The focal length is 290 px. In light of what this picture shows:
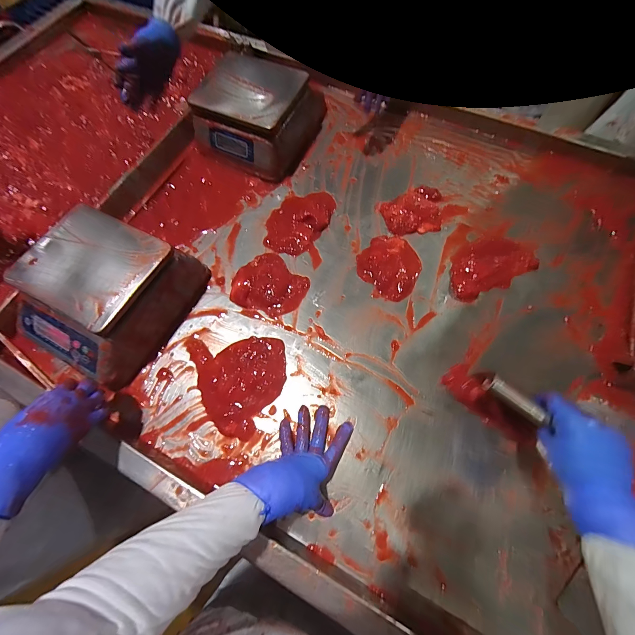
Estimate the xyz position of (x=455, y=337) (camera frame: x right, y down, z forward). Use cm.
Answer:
(26.5, 3.9, 56.7)

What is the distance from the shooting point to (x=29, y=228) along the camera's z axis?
0.67 meters

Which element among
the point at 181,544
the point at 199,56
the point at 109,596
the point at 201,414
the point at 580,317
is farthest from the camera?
the point at 199,56

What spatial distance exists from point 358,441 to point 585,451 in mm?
292

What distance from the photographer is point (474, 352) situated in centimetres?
55.4

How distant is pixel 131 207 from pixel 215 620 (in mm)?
788

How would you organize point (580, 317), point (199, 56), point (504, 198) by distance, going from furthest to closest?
point (199, 56) > point (504, 198) > point (580, 317)

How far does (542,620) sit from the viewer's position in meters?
0.41

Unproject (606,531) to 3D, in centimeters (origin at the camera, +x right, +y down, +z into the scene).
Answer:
(28.9, 21.4, 29.4)

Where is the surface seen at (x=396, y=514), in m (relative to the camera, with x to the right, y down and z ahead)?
(0.122, 0.305, 0.457)

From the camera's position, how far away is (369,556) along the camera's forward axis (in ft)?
1.43

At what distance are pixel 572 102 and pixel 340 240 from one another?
1323mm

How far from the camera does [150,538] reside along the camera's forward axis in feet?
0.95

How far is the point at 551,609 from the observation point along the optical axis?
0.41m

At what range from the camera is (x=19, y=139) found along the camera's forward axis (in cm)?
77.3

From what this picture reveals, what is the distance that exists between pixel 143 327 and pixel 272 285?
0.803 feet

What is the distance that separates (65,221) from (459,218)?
0.79 metres

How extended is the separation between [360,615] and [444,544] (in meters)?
0.16

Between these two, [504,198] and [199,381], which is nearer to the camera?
[199,381]

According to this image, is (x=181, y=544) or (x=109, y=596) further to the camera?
(x=181, y=544)

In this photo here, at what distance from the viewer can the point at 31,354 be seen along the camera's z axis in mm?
560

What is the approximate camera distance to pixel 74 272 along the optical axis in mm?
491
